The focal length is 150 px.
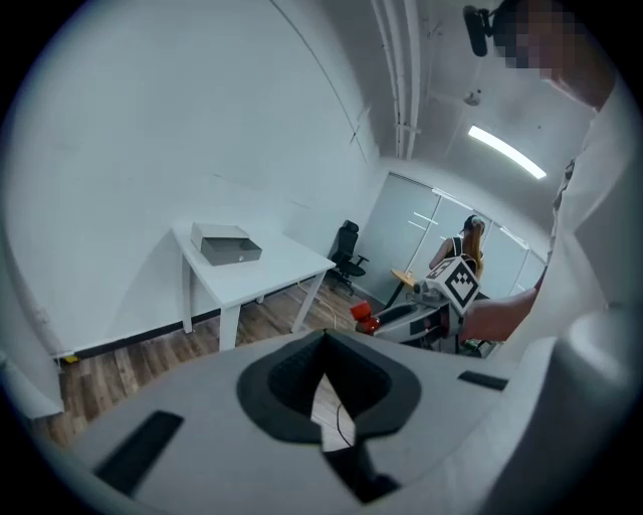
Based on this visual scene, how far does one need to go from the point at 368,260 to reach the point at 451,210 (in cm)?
157.8

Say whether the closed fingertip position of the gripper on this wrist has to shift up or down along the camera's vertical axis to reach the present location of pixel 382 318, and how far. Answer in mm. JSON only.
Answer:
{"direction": "down", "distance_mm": 61}

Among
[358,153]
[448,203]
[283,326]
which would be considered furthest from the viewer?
[448,203]

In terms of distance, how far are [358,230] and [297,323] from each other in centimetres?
176.3

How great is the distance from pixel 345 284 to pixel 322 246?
911 millimetres

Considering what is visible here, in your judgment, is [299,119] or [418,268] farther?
[418,268]

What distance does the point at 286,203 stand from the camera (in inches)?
45.45

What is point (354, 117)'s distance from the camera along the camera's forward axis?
1191 millimetres

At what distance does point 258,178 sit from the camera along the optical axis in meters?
0.84

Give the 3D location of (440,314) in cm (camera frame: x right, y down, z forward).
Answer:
(17.6, 8.6, 18.5)

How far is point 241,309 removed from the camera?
125.5 centimetres

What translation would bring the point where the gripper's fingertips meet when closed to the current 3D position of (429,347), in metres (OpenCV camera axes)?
(0.165, 0.093, 0.083)

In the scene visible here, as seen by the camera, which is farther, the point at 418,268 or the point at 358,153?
the point at 418,268

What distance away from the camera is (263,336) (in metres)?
1.11

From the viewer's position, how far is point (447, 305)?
177 millimetres

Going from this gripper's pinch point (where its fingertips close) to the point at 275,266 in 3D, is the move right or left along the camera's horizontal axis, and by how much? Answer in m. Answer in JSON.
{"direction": "left", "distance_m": 0.220}

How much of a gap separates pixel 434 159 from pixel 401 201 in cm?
93.0

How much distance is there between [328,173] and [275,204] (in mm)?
664

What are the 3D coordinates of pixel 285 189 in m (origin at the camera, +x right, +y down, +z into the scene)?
(-0.275, -0.504, 1.069)

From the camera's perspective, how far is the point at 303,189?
1228mm

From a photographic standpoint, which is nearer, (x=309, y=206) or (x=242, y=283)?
(x=242, y=283)

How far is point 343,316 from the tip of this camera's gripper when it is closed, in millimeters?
1841

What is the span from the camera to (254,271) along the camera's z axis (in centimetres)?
56.1

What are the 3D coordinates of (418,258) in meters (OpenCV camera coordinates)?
(1.538, 0.022, 2.196)

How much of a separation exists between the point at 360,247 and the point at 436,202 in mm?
1468

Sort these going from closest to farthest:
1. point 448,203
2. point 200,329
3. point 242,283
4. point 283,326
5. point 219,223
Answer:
point 242,283 < point 219,223 < point 200,329 < point 283,326 < point 448,203

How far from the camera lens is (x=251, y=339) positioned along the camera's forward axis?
103.1cm
